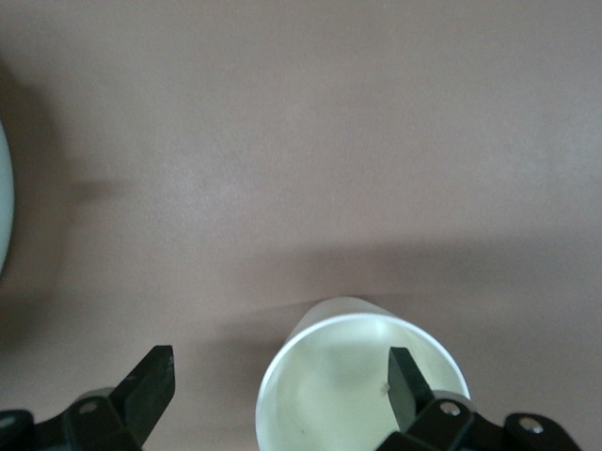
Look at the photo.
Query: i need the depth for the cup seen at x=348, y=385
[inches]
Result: 8.2
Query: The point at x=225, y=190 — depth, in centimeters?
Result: 21.2
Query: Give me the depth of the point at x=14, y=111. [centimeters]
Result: 21.4
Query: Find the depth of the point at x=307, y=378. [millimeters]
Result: 205
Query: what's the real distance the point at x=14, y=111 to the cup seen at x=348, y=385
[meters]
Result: 0.253
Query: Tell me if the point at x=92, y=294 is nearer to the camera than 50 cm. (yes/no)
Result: yes
